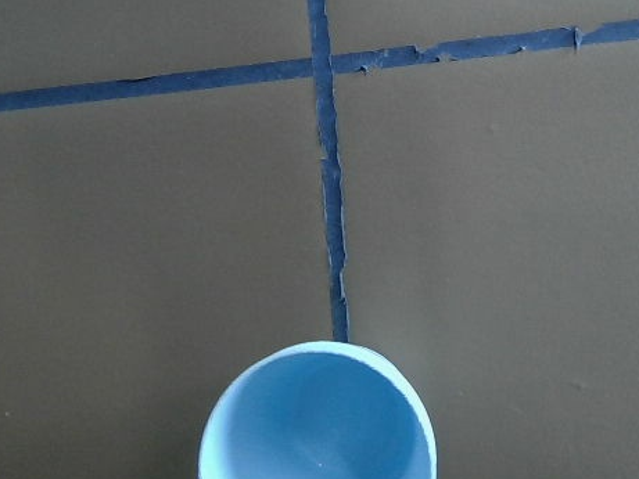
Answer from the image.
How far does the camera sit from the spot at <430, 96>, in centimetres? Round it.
Somewhere near 31 cm.
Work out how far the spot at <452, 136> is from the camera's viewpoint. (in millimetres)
Approximately 307 mm.
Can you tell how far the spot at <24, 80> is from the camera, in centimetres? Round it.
Depth: 34 cm.
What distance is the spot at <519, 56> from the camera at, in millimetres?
304 mm from the camera.
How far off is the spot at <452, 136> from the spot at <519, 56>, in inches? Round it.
It's about 2 in.
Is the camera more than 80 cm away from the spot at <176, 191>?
No.
